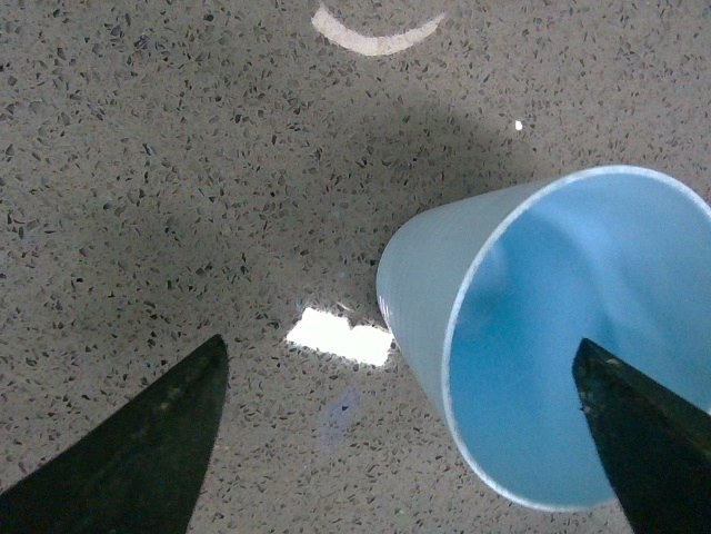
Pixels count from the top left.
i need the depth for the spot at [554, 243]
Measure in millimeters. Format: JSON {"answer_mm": 148}
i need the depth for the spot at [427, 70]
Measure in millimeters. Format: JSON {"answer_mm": 161}
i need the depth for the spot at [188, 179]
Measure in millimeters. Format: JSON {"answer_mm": 145}
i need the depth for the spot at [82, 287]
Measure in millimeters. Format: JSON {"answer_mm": 142}
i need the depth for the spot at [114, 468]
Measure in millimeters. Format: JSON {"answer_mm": 62}
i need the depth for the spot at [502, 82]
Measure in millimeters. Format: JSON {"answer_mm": 169}
